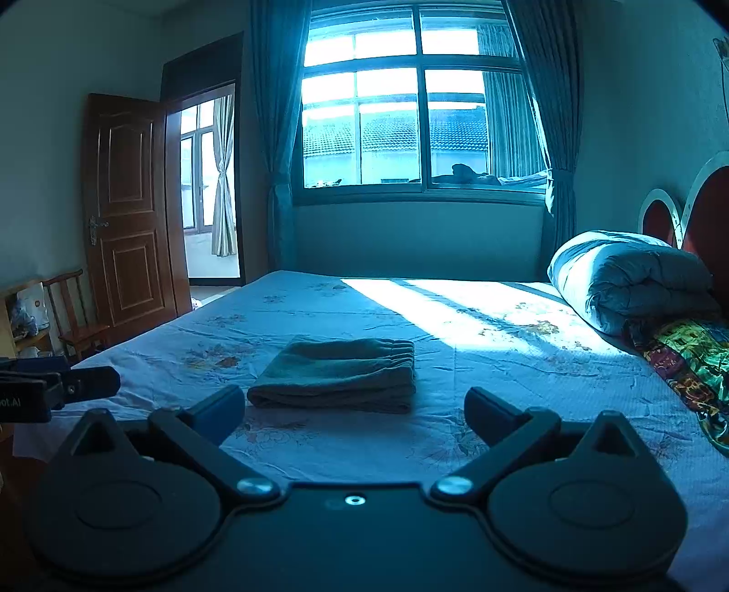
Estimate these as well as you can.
Input: Find a wooden chair and give the pixel.
Output: [78, 314]
Input: Estimate how far point [469, 571] lies from point [351, 41] in the physical scene.
Output: About 8 feet apart.
Input: Camera-to-floral bedsheet at [501, 364] range?
Output: The camera is 2 feet from the floral bedsheet at [501, 364].
